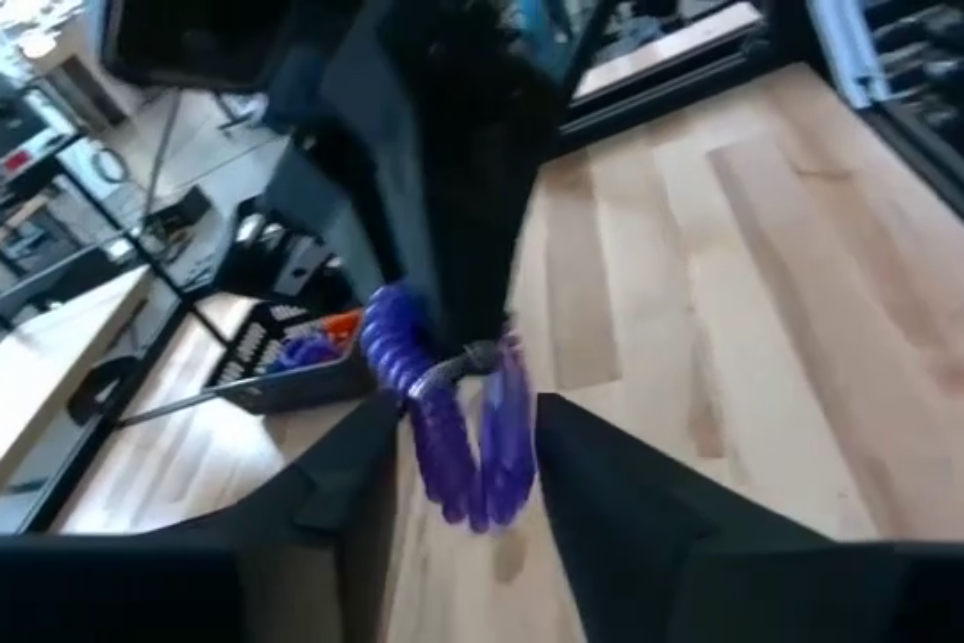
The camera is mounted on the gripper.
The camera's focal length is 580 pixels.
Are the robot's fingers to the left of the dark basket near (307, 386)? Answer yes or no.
No.
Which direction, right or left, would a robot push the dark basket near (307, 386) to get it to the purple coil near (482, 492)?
Right.
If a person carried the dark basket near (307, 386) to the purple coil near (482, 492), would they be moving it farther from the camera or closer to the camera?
Closer.
